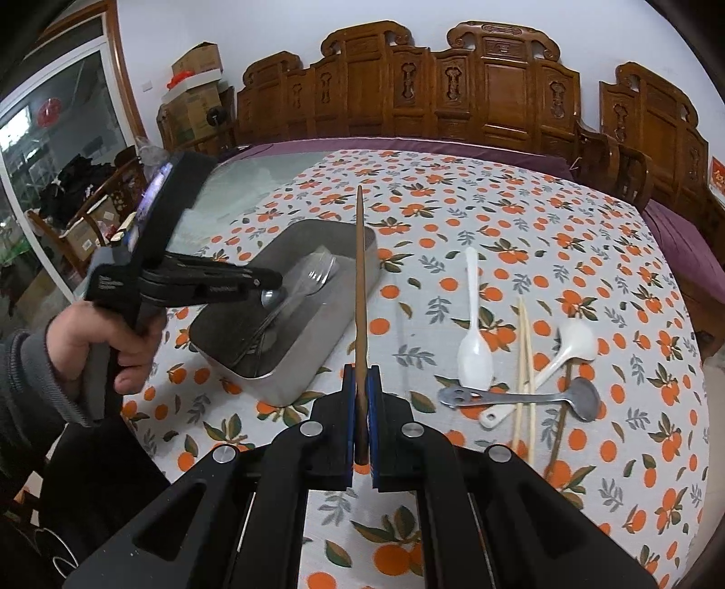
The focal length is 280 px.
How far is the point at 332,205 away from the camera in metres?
0.475

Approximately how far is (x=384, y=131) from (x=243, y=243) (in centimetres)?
114.2

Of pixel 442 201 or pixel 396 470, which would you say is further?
pixel 442 201

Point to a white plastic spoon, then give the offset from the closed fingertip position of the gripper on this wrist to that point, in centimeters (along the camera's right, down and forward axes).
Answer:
(474, 345), offset (10.2, -0.1, 10.8)

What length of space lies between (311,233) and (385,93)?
48.50 inches

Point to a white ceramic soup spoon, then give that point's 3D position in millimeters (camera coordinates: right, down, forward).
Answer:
(577, 339), at (206, 32, 204)

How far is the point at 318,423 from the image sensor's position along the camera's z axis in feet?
0.266

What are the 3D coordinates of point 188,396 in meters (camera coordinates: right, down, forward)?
(-0.183, 0.096, 0.245)

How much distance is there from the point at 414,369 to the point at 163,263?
21.6 centimetres

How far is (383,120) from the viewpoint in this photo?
1.181 m

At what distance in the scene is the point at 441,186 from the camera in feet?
1.575

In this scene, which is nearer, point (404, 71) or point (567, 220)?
point (567, 220)

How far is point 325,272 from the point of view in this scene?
34.2 cm

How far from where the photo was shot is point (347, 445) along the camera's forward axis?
0.247ft

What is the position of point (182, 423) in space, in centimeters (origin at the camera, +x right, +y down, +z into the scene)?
(-18.1, 12.0, 22.3)

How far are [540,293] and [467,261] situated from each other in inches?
3.89

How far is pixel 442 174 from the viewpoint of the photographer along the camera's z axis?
1.709ft

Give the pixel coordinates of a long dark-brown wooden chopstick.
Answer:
[359, 281]

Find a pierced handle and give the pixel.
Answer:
[522, 398]

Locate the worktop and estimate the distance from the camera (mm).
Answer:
(454, 194), 453 mm

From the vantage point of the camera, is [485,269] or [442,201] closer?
[485,269]

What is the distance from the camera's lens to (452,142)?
3.383ft
